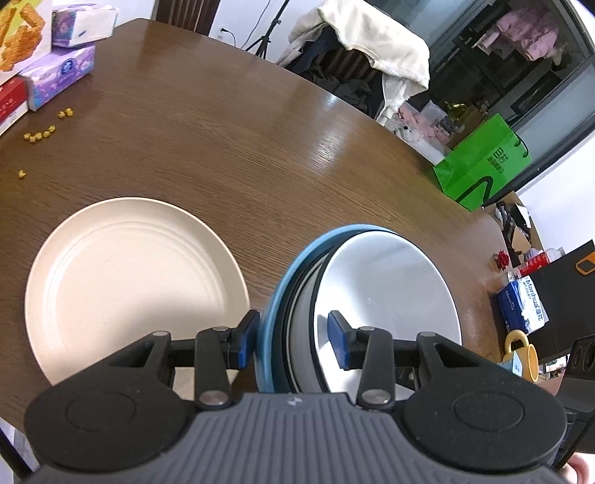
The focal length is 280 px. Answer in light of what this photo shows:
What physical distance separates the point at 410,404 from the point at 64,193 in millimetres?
348

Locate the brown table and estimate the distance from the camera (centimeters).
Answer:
(260, 149), 40.2 centimeters

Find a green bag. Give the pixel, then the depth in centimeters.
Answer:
[483,164], 58.6 centimeters

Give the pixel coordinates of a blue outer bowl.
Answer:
[283, 283]

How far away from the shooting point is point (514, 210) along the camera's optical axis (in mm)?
2177

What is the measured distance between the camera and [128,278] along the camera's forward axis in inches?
8.89

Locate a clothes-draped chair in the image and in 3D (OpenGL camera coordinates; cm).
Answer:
(372, 63), at (36.5, 89.0, -108.7)

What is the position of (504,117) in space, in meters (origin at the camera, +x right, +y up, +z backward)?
(2.808, 1.781, -2.649)

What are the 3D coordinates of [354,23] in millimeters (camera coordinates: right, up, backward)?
(259, 1015, -925)

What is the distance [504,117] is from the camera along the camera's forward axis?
2649mm

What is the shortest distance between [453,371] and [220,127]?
42.0 cm

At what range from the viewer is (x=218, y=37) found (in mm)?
1180

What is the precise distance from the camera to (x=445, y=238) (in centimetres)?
56.9

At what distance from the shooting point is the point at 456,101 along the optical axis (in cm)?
311.5

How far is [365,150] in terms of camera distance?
1.839ft

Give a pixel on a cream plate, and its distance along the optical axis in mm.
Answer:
(130, 279), 226 mm

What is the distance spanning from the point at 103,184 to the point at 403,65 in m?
1.360

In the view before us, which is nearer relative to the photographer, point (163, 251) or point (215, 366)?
point (215, 366)

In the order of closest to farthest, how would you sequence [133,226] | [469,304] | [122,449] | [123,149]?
1. [122,449]
2. [133,226]
3. [123,149]
4. [469,304]

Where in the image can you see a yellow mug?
(521, 354)

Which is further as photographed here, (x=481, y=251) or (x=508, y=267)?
(x=508, y=267)

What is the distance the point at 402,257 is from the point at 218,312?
171mm

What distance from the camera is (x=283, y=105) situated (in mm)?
495
